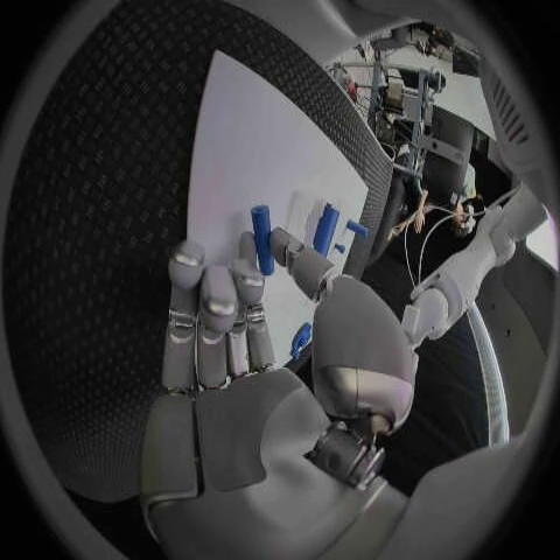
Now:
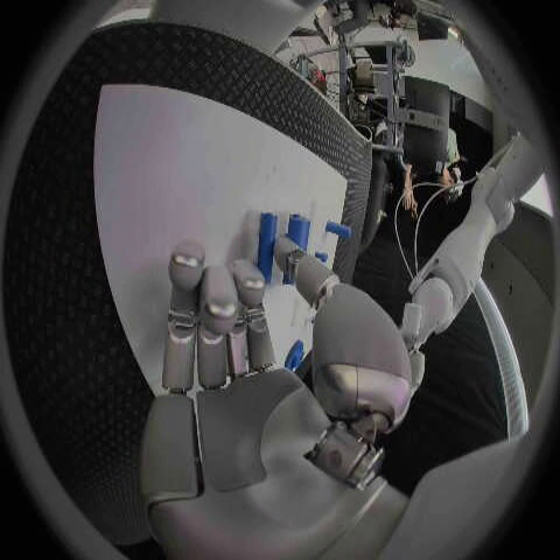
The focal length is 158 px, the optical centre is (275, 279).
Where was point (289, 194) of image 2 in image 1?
[324, 185]
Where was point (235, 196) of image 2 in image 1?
[289, 172]
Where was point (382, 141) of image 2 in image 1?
[403, 163]
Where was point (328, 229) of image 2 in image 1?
[348, 226]
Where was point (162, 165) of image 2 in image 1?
[249, 128]
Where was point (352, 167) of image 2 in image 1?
[373, 179]
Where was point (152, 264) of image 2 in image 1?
[225, 198]
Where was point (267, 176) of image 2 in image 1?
[312, 165]
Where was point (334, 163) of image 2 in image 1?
[357, 170]
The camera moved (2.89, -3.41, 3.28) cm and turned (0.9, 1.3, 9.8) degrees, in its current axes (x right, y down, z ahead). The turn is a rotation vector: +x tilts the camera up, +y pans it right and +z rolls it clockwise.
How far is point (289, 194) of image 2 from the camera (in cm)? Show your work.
In image 1: (324, 185)
Lens distortion: too large to triangulate
Depth ≈ 16.8 cm
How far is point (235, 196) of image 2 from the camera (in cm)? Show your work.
In image 1: (289, 172)
Lens distortion: too large to triangulate
Depth ≈ 11.8 cm
